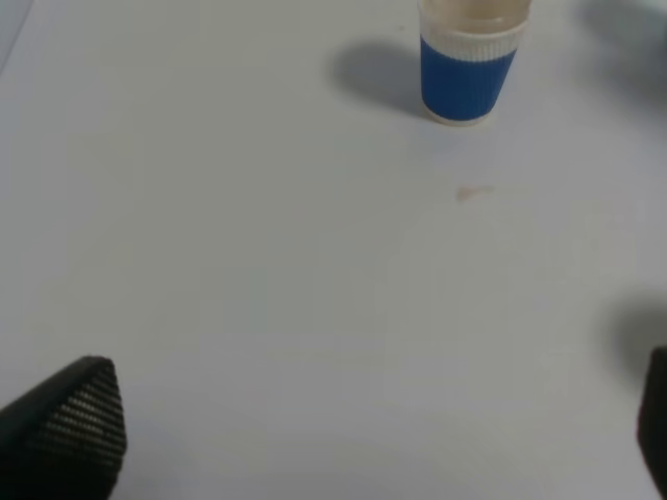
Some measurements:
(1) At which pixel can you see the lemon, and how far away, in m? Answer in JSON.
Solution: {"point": null, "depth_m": null}
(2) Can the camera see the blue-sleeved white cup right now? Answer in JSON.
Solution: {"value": true}
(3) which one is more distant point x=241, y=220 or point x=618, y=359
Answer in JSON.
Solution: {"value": "point x=241, y=220"}
